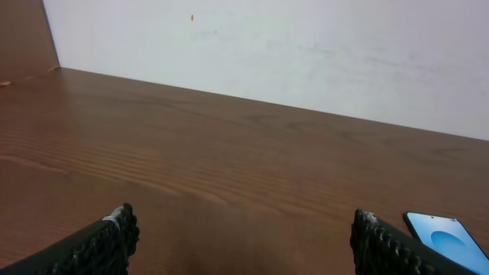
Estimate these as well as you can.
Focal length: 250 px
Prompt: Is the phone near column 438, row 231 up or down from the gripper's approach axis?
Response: down

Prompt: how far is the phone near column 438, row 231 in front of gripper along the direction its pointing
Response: 161 mm

